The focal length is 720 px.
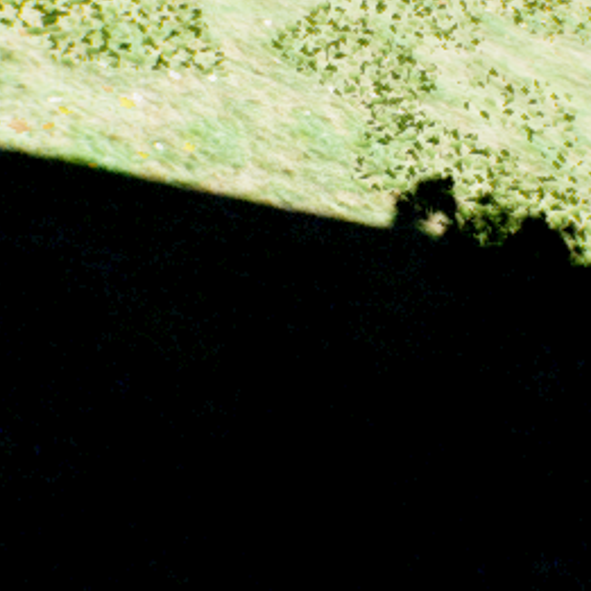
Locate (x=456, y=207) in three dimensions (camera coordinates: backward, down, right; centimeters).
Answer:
(-569, -73, 129)

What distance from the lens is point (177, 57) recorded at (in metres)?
5.74

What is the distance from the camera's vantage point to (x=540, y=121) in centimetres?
708

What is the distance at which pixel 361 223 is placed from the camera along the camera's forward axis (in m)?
5.20

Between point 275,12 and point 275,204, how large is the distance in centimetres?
271

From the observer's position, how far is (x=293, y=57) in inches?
245

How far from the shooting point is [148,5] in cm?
600

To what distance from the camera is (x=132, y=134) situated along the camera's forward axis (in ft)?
16.4

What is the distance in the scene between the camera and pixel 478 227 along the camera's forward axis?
557 centimetres

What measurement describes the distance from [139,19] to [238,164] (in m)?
1.70

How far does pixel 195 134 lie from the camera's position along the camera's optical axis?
522 cm

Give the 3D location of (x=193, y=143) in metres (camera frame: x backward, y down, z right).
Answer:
(-5.15, -1.11, -0.72)

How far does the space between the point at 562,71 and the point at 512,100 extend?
1.50 m

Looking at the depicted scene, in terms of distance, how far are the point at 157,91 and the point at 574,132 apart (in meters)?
4.34

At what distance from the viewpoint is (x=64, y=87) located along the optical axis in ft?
16.7

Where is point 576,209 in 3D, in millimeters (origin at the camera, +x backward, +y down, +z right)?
(-6129, -765, 2466)

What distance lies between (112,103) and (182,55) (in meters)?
0.94
